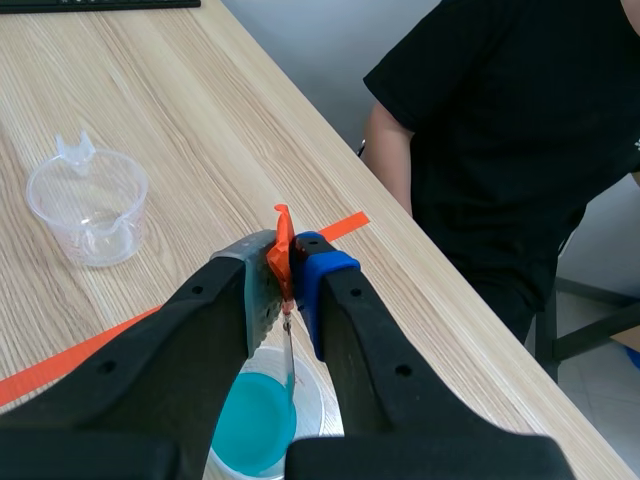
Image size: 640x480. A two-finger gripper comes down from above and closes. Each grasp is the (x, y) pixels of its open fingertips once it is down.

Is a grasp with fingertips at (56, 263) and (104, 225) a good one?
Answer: Yes

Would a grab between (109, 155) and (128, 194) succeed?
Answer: No

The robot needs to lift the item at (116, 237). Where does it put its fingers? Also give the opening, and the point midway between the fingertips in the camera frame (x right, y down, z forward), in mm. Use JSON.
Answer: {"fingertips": [[100, 191], [136, 158]], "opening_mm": 55, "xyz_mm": [-208, -64, 392]}

